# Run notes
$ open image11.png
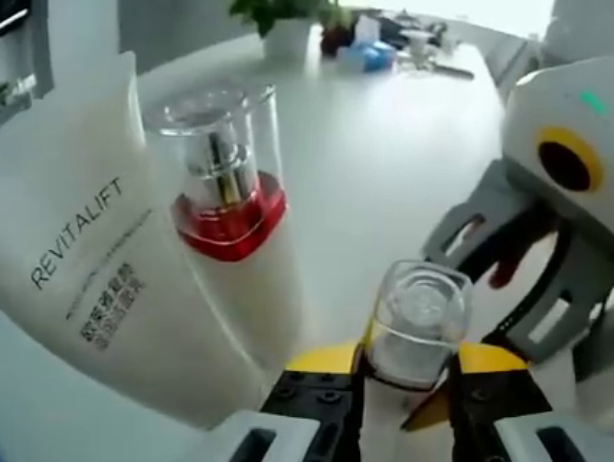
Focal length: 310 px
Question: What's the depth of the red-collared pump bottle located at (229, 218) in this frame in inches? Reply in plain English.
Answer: It's 3.9 inches away.

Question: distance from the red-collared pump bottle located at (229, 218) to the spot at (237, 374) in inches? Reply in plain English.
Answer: Close to 2.7 inches.

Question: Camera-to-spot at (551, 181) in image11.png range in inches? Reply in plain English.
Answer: Its depth is about 3.4 inches.

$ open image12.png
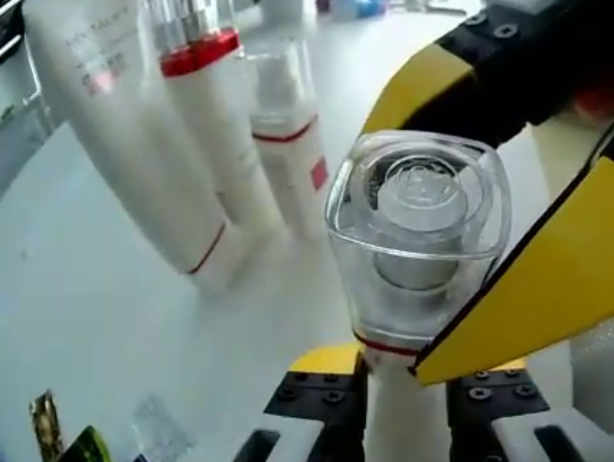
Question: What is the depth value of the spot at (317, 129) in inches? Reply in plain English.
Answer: It's roughly 5.7 inches from the lens.

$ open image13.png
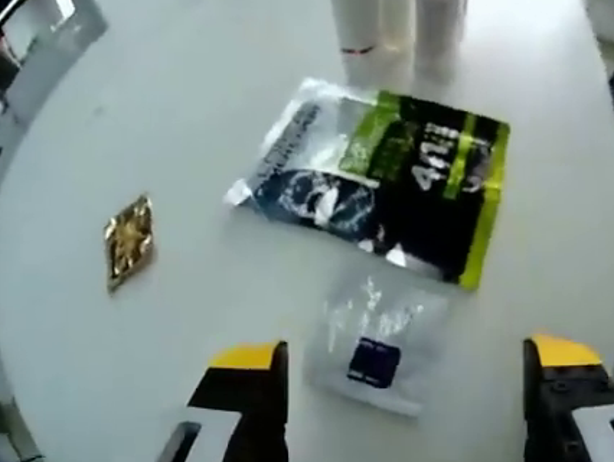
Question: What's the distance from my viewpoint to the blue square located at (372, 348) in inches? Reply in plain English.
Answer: Roughly 5.5 inches from the viewpoint.

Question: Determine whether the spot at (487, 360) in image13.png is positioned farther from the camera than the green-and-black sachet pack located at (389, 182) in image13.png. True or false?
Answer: false

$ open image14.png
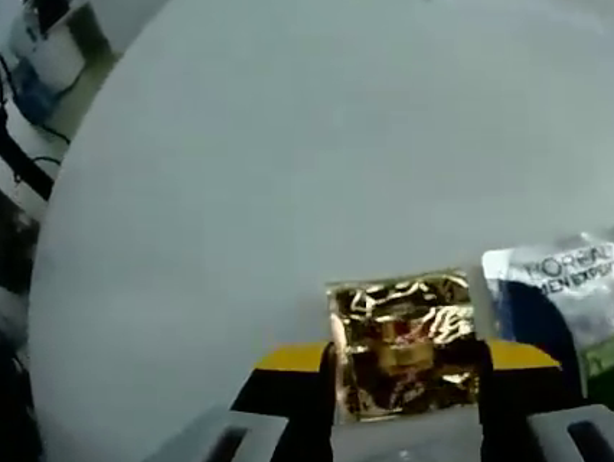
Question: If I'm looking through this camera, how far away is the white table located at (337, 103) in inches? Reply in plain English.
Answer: The camera is 7.9 inches from the white table located at (337, 103).

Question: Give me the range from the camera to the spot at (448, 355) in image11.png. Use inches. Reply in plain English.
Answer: Roughly 3.5 inches from the viewpoint.

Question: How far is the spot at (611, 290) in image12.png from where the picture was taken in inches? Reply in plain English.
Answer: The depth is 0.9 inches.

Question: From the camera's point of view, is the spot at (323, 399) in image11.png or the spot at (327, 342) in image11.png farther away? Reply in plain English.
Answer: Probably the spot at (327, 342) in image11.png.

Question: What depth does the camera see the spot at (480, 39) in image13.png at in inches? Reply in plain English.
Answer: 8.0 inches or so.

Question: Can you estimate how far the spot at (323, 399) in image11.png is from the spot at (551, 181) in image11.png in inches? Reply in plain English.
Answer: Roughly 4.3 inches.

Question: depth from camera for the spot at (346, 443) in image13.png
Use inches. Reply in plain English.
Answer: The depth is 4.9 inches.

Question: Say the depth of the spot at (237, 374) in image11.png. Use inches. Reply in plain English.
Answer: 4.7 inches.

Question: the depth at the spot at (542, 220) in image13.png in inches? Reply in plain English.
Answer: It's 5.3 inches away.

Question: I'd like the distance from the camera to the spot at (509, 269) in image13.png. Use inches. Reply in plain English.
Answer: The camera is 5.2 inches from the spot at (509, 269) in image13.png.

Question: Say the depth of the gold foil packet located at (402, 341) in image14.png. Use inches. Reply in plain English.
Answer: Its depth is about 4.8 inches.

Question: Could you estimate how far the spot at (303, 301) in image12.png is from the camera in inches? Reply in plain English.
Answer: It's about 6.8 inches away.

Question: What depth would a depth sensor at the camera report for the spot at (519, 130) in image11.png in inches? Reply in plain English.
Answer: It's about 3.4 inches away.

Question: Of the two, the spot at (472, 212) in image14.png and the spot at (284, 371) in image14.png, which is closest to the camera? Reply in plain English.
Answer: The spot at (284, 371) in image14.png is the nearer one.

